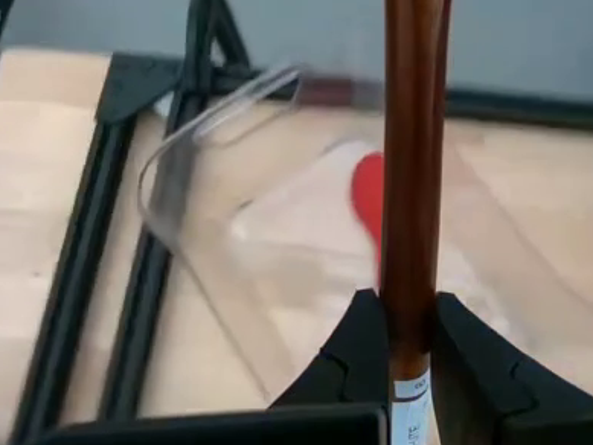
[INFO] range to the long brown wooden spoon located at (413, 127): 0.079 m.
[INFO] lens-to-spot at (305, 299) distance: 0.355 m.
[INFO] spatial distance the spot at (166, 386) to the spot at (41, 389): 0.079 m.
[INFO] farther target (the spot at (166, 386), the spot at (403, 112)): The spot at (166, 386).
